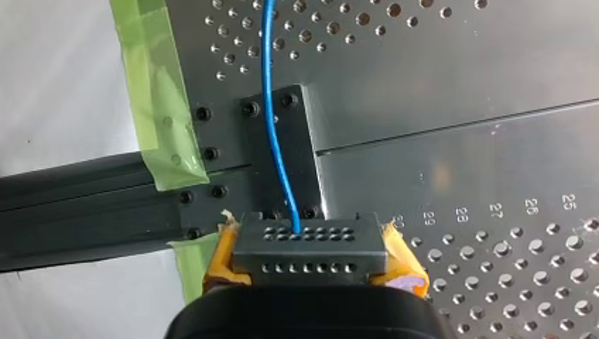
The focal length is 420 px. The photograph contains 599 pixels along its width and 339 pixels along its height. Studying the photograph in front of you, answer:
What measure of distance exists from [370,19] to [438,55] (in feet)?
0.163

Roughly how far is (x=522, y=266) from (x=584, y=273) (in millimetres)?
33

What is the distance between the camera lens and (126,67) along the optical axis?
34.2 centimetres

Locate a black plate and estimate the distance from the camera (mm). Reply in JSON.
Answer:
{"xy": [304, 154], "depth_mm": 298}

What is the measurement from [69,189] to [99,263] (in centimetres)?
7.3

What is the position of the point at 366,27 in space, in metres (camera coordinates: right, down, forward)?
(0.042, -0.100, 0.277)

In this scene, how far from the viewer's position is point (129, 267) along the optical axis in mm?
369

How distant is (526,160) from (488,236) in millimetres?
52

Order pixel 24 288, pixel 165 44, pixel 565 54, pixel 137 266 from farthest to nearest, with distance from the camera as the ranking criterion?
pixel 24 288
pixel 137 266
pixel 165 44
pixel 565 54

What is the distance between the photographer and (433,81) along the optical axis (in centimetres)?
26.8

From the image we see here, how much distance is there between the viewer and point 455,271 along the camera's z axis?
279 mm

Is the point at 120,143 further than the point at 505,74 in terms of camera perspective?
Yes

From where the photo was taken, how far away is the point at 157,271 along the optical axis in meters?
0.360

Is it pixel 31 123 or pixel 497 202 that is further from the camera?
pixel 31 123

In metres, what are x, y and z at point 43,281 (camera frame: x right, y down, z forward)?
(-0.247, 0.096, 0.408)

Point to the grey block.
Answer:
(311, 245)

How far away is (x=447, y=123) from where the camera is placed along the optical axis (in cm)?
27.0

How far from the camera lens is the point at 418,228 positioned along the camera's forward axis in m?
0.283

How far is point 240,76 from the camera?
12.23 inches
